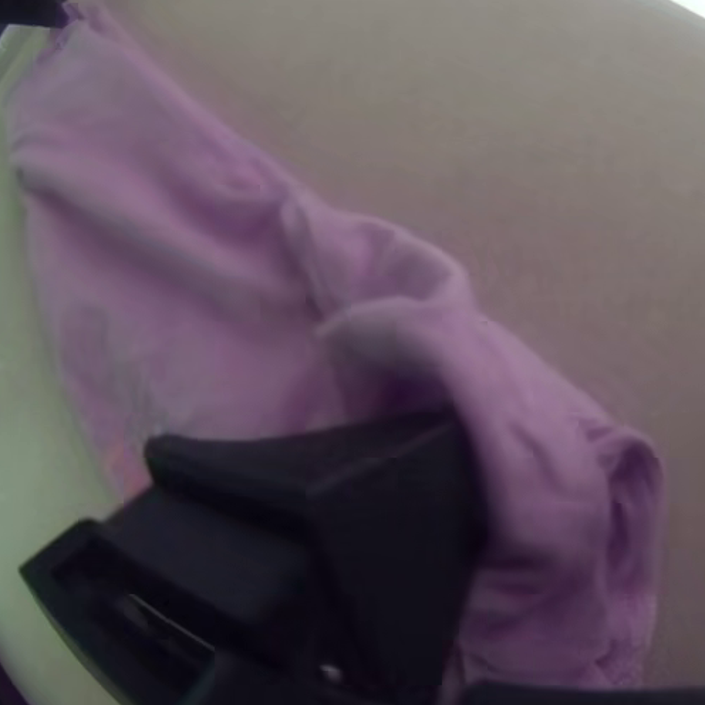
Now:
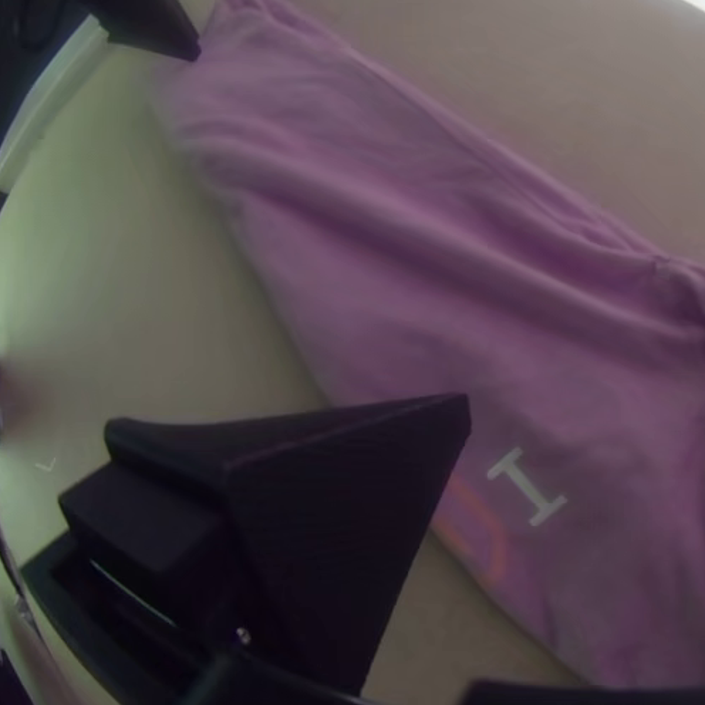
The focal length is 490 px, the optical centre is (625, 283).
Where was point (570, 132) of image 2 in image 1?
[262, 70]
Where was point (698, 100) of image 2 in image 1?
[406, 1]
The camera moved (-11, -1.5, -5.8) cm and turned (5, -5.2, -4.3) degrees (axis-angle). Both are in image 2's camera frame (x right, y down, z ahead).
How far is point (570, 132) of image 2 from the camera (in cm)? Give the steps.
In image 1: (262, 70)
Lens distortion: too large to triangulate
Depth ≈ 23.5 cm
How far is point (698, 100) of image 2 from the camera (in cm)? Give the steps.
In image 1: (406, 1)
Lens distortion: too large to triangulate
Depth ≈ 25.0 cm
